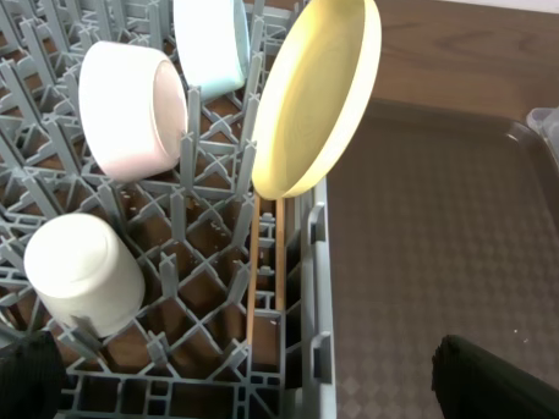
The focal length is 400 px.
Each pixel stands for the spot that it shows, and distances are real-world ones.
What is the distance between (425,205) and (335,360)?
19.8 centimetres

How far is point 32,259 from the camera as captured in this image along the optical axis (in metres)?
0.230

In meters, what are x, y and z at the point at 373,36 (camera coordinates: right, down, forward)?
(0.059, -0.111, 0.258)

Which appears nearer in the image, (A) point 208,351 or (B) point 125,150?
(B) point 125,150

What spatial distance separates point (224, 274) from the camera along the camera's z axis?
1.175ft

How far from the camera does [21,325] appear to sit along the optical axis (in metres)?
0.303

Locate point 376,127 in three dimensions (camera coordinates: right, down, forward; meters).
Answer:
(0.114, -0.098, 0.484)

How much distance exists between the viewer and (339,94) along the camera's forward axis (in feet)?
1.029

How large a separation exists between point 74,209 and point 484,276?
16.00 inches

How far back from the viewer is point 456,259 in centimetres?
41.8

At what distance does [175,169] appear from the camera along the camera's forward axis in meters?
0.392

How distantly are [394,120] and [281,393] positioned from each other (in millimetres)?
343

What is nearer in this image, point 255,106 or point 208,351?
point 208,351

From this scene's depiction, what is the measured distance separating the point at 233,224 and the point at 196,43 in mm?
166

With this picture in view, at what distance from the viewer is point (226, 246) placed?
14.25 inches

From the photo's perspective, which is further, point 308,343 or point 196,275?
point 196,275

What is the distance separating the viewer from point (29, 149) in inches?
14.50
